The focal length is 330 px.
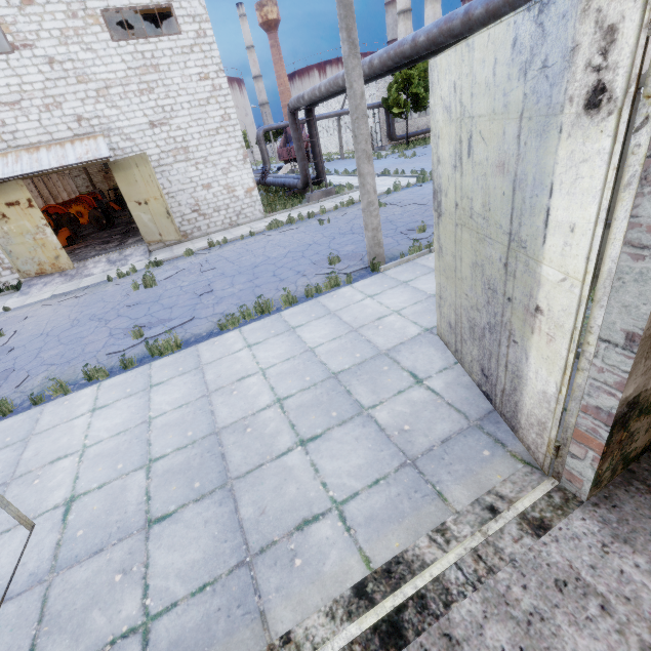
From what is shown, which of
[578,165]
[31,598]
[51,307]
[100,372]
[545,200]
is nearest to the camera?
[578,165]

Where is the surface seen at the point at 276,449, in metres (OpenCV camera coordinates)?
(-0.66, 1.67, 4.42)

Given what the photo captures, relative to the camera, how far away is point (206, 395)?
5.74 metres

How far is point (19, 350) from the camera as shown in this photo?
360 inches

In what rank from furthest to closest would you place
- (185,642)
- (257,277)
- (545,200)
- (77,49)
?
(77,49)
(257,277)
(185,642)
(545,200)

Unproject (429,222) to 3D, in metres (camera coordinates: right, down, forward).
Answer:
(3.74, -3.71, 11.83)

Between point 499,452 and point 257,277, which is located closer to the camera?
point 499,452

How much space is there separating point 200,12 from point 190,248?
34.5 feet

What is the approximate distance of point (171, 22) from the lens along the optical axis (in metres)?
19.6

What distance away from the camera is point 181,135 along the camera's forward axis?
52.5 feet

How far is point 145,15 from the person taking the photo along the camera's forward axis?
1733 cm

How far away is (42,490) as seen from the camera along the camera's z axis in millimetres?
4618

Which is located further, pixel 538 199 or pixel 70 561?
pixel 70 561

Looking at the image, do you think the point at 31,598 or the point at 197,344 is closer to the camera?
the point at 31,598

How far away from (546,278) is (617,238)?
2.13ft

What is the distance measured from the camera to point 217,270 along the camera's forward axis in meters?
11.9

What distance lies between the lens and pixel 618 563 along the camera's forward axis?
2.64m

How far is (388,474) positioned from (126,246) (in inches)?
740

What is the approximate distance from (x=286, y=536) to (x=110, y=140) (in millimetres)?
18258

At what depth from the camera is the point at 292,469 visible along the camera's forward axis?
4114 millimetres

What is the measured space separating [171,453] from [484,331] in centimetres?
456

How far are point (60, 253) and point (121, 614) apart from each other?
1639 centimetres

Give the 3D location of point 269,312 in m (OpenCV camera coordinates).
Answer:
(-1.36, -0.33, 7.96)
